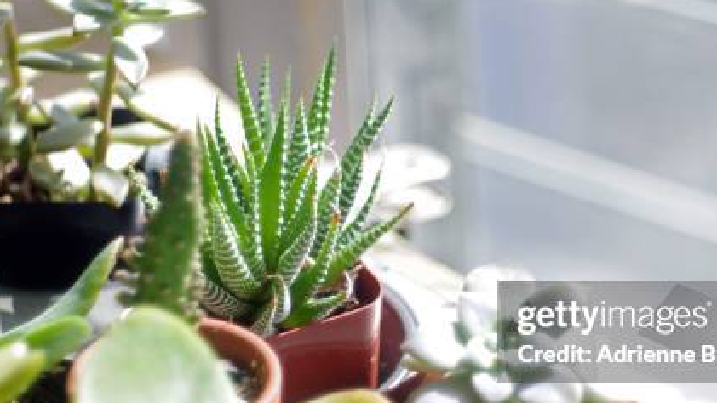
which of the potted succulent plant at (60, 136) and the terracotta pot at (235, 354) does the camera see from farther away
The potted succulent plant.
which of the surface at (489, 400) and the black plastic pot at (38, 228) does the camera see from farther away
The black plastic pot at (38, 228).
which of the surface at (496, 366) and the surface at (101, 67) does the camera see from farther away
The surface at (101, 67).
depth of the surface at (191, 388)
About 465 mm.
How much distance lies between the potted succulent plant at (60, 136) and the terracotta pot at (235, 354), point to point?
About 122 mm.
